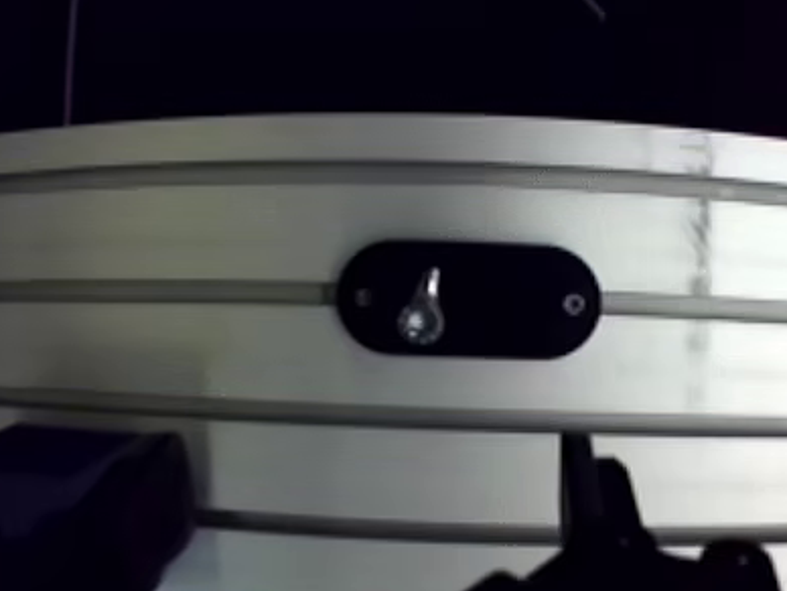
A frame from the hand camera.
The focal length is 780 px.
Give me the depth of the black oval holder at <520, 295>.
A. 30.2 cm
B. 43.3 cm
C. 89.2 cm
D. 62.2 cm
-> A.
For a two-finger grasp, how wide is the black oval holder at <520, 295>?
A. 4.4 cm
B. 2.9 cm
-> A.
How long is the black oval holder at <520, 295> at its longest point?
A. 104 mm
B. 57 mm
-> A.
